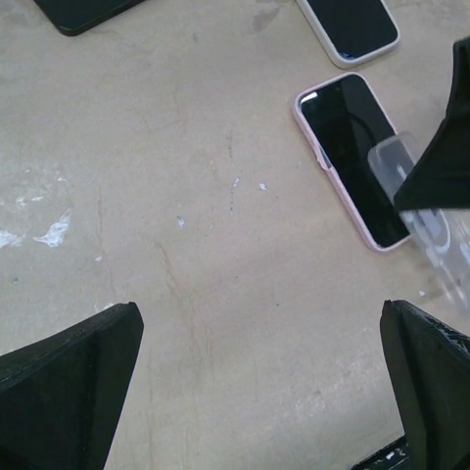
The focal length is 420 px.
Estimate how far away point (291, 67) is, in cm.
36.6
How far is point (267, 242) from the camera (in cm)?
33.5
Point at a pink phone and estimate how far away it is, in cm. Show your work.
Position in the image: (340, 115)
Edges: (324, 83), (405, 239)
Apparent size = sqrt((405 - 324)^2 + (239 - 83)^2) = 176 px
Physical size: about 14.9 cm
Distance = focal length * physical size / apparent size = 420 * 14.9 / 176 = 35.6 cm
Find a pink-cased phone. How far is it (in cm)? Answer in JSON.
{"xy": [325, 165], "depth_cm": 35.0}
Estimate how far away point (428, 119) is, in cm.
39.6
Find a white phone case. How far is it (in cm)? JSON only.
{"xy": [343, 63], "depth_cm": 37.2}
